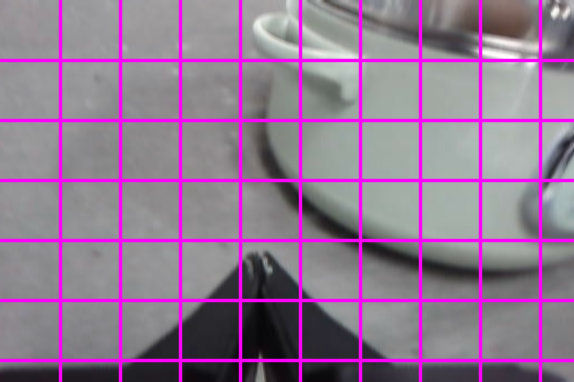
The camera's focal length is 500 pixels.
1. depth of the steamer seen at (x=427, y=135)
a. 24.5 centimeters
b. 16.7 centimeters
a
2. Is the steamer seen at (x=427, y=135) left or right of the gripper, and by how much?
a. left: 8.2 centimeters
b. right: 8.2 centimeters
b
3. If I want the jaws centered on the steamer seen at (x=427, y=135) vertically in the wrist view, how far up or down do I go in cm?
Up: 0.1 centimeters
